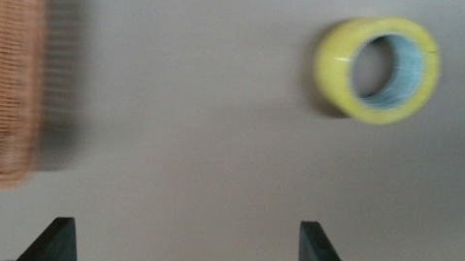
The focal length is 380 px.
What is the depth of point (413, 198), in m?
0.46
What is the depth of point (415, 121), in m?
0.44
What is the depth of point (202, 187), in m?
0.44
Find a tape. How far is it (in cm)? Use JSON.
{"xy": [412, 82], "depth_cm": 38.9}
